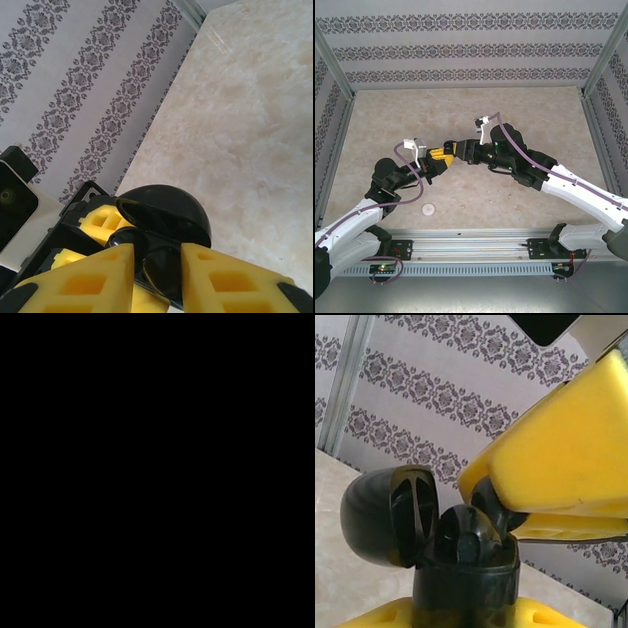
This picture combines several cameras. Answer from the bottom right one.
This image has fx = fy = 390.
Input: Distance of the spot at x=518, y=364 from the lens? A rough figure will do.
Output: ~0.75 metres
Input: Let me know the depth of the black charging case at x=465, y=608. A rough figure will do.
Output: ~0.07 metres
Input: Estimate the camera's range to the spot at x=426, y=514. A rough figure will do.
Output: ~0.09 metres
